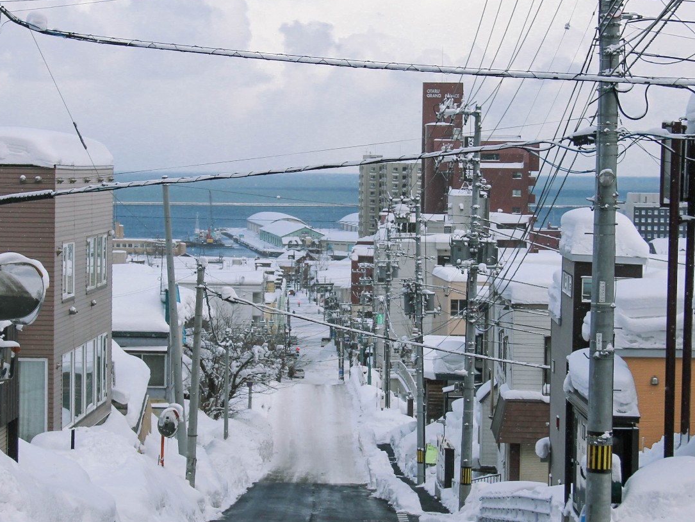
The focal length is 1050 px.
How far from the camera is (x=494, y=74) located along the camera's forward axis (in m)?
10.9

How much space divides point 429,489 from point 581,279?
14.8 metres

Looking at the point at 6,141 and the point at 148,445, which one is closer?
the point at 6,141

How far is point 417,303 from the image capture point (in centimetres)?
3708

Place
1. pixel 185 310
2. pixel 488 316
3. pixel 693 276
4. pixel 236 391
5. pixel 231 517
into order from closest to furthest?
1. pixel 693 276
2. pixel 231 517
3. pixel 488 316
4. pixel 185 310
5. pixel 236 391

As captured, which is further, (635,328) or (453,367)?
(453,367)

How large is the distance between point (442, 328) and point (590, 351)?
52.3 metres

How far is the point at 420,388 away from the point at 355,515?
6.96m

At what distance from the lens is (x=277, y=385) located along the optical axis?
77.9m

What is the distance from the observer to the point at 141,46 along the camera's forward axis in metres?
10.9

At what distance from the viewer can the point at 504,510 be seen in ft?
73.0

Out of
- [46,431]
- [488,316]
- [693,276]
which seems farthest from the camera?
[488,316]

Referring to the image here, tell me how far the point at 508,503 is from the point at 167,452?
50.4 ft

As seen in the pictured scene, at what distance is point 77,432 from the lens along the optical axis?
74.2ft

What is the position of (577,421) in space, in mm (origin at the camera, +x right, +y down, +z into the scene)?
(4635, 3249, 21528)

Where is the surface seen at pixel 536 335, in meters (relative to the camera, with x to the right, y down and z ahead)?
(6.04, 2.38, 34.14)

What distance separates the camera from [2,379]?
12863 millimetres

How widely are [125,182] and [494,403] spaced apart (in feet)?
83.1

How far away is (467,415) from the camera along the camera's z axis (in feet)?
87.0

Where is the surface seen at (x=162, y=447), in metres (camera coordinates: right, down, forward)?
(-4.82, 4.86, 27.12)

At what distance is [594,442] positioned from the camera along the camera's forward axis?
1443 cm

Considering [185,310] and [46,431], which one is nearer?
[46,431]

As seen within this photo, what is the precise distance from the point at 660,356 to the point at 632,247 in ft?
9.80
